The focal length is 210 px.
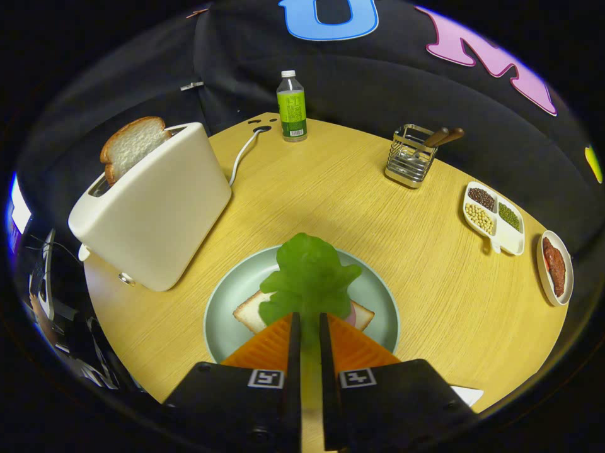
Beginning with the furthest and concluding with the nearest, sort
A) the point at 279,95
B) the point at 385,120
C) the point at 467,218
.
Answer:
the point at 385,120 → the point at 279,95 → the point at 467,218

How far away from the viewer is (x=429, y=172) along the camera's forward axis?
35.6 cm

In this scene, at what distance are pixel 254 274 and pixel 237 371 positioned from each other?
164mm

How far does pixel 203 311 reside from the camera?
214mm

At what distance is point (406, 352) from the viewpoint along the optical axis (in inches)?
6.32

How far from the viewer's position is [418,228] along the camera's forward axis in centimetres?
27.0

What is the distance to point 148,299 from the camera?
22.3 cm

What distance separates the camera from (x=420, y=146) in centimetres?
25.6

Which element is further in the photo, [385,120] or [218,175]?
[385,120]

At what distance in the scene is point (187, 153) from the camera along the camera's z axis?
0.671 feet

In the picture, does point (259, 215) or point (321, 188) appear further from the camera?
point (321, 188)

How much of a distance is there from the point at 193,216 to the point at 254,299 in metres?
0.147

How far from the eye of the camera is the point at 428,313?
18.7cm

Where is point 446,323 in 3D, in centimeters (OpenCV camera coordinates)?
(16.8, 13.0, 17.2)

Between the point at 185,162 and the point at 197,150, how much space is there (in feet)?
0.084

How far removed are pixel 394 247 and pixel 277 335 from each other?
20.6 cm

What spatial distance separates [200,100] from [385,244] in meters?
0.995

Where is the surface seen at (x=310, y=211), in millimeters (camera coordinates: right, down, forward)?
(12, -27, 309)

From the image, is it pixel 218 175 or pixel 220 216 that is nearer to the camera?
pixel 218 175

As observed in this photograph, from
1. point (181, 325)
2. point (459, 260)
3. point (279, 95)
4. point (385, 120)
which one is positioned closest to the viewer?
point (181, 325)

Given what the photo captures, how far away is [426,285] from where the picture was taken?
0.211m

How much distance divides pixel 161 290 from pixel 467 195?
0.519m

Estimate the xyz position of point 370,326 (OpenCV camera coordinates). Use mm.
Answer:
(70, 120, 184)
